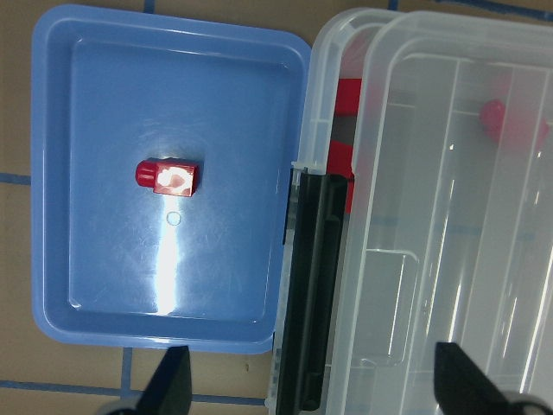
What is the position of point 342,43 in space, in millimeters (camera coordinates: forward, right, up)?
(242, 38, 100)

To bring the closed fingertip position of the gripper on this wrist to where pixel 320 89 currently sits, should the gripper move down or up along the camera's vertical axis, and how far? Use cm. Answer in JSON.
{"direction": "up", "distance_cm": 13.1}

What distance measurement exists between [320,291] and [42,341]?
35.0 centimetres

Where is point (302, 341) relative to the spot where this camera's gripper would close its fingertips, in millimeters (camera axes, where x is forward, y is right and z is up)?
(113, 4, -32)

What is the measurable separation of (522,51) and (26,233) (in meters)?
0.47

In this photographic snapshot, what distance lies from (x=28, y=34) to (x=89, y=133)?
0.347 ft

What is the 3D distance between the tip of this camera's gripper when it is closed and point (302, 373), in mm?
132

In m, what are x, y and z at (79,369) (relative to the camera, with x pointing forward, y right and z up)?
(0.454, -0.227, -0.182)

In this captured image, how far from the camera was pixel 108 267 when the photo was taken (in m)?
0.43

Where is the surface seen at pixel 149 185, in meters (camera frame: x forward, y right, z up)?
(0.393, -0.127, 0.023)

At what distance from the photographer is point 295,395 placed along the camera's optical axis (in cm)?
28.0

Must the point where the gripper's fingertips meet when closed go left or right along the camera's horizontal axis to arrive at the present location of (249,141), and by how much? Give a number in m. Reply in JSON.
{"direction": "left", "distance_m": 0.043}

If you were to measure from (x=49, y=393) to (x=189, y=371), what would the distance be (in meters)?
0.42

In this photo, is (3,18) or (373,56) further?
(3,18)

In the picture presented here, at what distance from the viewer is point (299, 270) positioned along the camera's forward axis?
0.26 meters

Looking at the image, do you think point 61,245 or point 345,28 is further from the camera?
point 61,245

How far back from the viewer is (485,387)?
0.372 feet

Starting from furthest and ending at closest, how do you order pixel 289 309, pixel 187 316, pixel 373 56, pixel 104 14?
pixel 187 316 → pixel 104 14 → pixel 289 309 → pixel 373 56

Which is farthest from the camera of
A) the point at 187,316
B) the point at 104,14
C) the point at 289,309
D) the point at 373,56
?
the point at 187,316

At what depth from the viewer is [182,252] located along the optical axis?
435 mm

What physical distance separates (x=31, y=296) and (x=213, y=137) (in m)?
0.25

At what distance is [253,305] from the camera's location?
452mm

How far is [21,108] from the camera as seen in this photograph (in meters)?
0.40

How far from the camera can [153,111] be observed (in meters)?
0.41

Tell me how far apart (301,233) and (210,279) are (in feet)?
0.70

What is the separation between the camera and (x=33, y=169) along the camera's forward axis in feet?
1.25

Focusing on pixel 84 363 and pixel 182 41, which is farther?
pixel 84 363
